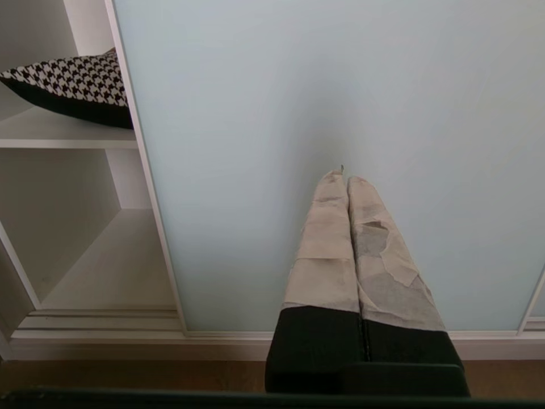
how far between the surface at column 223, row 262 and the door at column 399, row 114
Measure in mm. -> Roughly 444 mm in a straight line.
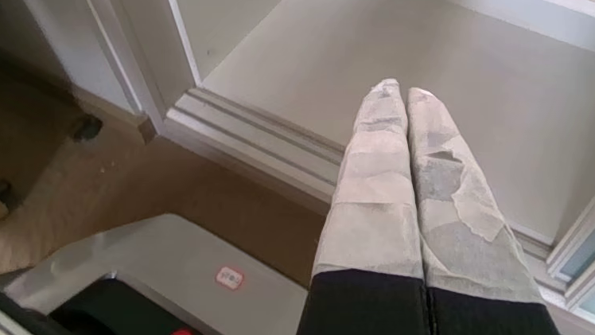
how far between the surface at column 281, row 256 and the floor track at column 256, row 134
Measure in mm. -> Roughly 227 mm in a straight line.
